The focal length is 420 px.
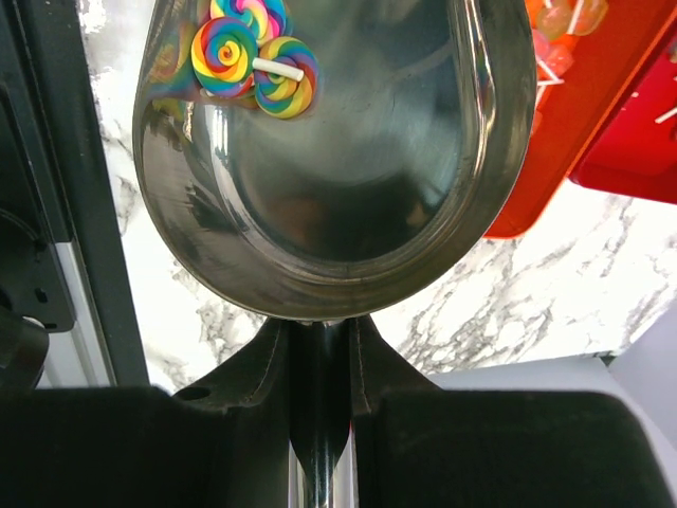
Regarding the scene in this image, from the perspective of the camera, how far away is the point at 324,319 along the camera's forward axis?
0.359 feet

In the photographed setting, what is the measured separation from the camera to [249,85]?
141mm

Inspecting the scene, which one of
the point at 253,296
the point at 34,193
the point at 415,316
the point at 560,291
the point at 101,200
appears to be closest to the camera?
the point at 253,296

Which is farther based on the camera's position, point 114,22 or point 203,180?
point 114,22

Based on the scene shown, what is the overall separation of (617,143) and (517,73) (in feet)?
1.02

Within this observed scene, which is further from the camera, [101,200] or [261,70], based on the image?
[101,200]

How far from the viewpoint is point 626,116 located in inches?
13.31

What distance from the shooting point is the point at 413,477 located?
30 millimetres

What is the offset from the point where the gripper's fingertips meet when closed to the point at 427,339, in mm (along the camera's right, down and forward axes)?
(110, 80, 349)

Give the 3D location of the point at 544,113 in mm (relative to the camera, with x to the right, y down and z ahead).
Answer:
(152, -106, 308)

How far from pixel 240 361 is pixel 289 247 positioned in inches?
1.95

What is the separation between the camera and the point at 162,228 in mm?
123

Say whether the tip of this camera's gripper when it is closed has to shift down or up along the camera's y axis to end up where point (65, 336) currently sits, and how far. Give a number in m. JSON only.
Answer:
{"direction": "down", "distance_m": 0.049}

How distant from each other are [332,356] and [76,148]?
0.25m

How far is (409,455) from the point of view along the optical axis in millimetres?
31

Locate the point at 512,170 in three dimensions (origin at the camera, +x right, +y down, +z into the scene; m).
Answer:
(0.048, -0.024, 0.115)

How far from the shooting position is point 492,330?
1.710ft

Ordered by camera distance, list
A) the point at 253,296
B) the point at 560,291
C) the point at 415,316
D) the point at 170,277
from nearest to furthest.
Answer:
the point at 253,296, the point at 170,277, the point at 415,316, the point at 560,291

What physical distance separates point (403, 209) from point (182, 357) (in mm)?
346

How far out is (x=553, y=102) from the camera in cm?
29.9

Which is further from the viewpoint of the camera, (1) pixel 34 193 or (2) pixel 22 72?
(1) pixel 34 193

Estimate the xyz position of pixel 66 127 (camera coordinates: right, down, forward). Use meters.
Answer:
(-0.170, -0.079, 0.254)

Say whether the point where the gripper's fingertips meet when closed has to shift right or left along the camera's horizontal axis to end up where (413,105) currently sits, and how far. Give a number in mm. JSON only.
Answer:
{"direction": "right", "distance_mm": 30}

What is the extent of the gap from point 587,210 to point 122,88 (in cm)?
41.4

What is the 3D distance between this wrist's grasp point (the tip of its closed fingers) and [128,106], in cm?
18.7

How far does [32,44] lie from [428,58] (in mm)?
217

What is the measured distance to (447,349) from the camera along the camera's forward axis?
525 millimetres
